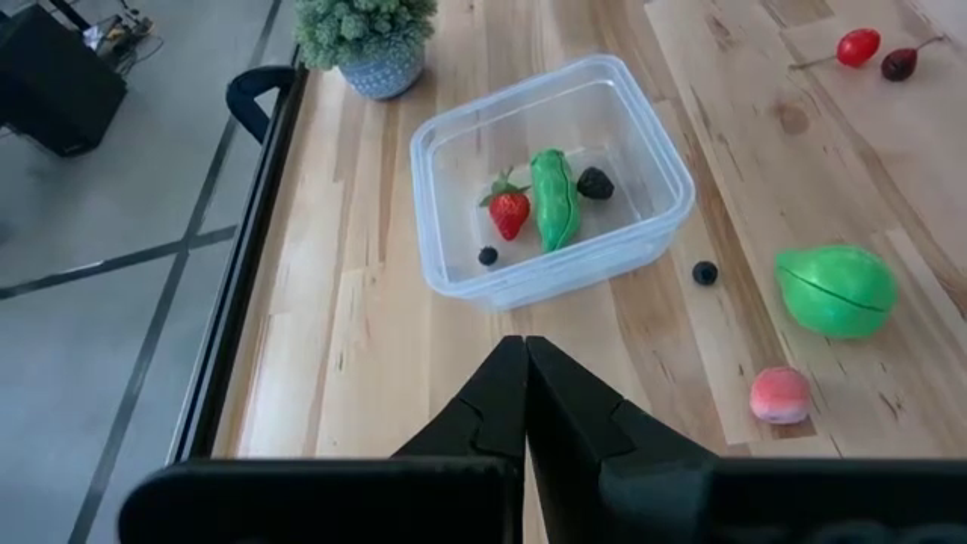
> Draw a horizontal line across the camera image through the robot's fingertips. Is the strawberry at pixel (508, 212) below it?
no
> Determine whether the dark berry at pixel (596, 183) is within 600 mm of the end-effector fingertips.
yes
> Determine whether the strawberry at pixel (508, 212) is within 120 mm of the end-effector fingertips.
no
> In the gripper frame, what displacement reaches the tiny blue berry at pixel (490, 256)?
left 9 mm, then down 56 mm, then forward 255 mm
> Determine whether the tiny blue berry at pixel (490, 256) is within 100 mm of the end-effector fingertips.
no
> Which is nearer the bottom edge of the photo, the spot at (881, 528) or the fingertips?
the spot at (881, 528)
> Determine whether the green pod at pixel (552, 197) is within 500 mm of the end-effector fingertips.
yes
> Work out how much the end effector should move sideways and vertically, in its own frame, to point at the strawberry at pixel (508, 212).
right 5 mm, then down 24 mm
